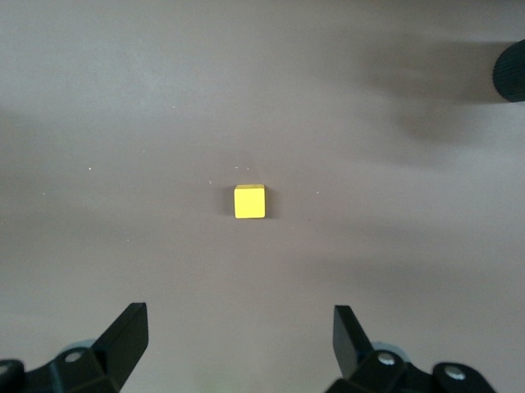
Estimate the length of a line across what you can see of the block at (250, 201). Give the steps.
True span ≈ 5.2 cm
Endpoints: (234, 201), (266, 201)
Apparent span = 266 − 234 = 32 px
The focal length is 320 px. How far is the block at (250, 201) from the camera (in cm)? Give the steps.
Distance from the camera = focal length × true span / apparent span = 320 × 5.2 / 32 = 52.0 cm
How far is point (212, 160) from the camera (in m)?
0.56
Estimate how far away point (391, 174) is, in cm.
55.5
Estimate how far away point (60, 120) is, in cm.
55.4
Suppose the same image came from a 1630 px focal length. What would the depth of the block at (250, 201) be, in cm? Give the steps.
Distance from the camera = focal length × true span / apparent span = 1630 × 5.2 / 32 = 264.9 cm
